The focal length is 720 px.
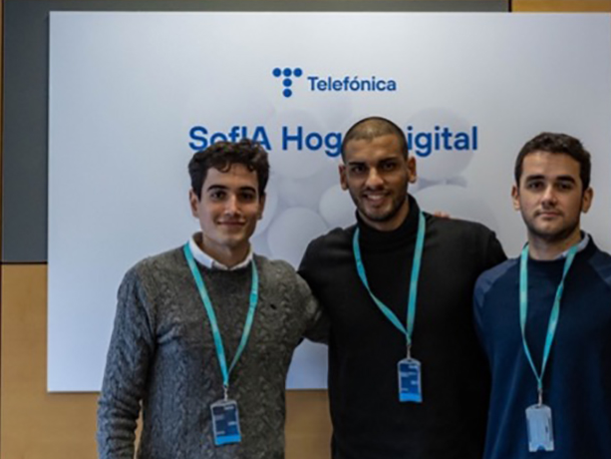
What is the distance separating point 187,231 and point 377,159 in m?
0.92

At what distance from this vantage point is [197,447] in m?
2.09

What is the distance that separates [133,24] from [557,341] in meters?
1.98

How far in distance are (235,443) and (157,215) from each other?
108 centimetres

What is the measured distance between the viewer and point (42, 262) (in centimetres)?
291

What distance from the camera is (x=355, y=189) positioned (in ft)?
7.63

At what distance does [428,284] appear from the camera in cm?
231

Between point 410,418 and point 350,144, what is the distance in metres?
0.89

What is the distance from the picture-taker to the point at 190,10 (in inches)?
114

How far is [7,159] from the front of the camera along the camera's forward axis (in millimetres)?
2939

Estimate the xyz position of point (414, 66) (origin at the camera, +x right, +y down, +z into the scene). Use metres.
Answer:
(0.43, -0.64, 2.82)

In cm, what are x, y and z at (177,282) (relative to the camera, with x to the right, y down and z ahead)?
(-38, 16, 216)

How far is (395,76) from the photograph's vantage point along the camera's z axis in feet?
9.27

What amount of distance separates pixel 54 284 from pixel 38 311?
5.4 inches

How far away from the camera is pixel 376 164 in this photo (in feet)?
7.51

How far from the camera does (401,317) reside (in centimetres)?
230

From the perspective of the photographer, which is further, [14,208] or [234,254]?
[14,208]

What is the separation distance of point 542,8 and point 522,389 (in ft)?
5.21

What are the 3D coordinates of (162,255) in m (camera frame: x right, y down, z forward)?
(-0.43, 0.08, 2.22)

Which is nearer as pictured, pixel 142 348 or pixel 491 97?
pixel 142 348

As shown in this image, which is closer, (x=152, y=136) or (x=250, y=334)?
(x=250, y=334)
